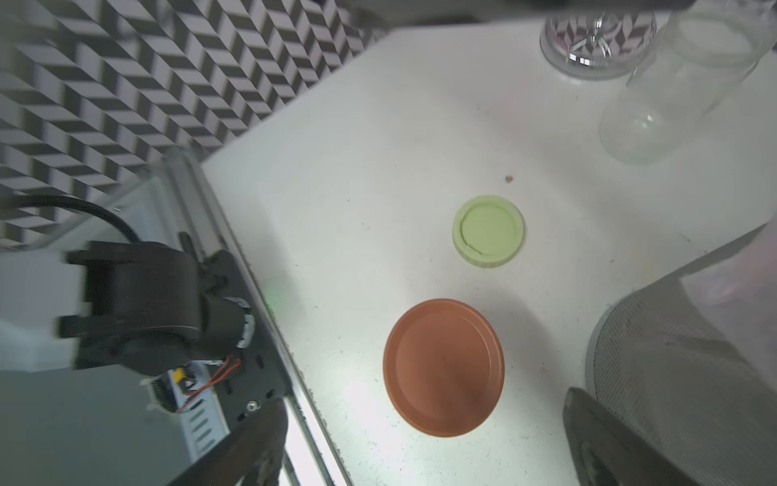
The orange lid at (427,370) — how wide is it in reality, in cm? Roughly is fine. Reply in plain English. The estimated width of the orange lid at (427,370) is 8 cm.
The green lid at (489,228) — how wide is it in reality, in cm? Roughly is fine. Reply in plain English. The estimated width of the green lid at (489,228) is 8 cm.
For this image, determine the depth of the green lid at (489,228). Use cm. Roughly is fine. Reply in plain English. Seen from the camera, the green lid at (489,228) lies at a depth of 32 cm.
How far would I have to move to get from the orange lid at (427,370) to the green lid at (489,228) in a straight line, in cm? Roughly is fine. Reply in plain English. Taking depth into account, the orange lid at (427,370) and the green lid at (489,228) are 19 cm apart.
How far back from the lens is the orange lid at (427,370), in cm? Roughly is fine. Reply in plain English. The orange lid at (427,370) appears at a camera distance of 19 cm.
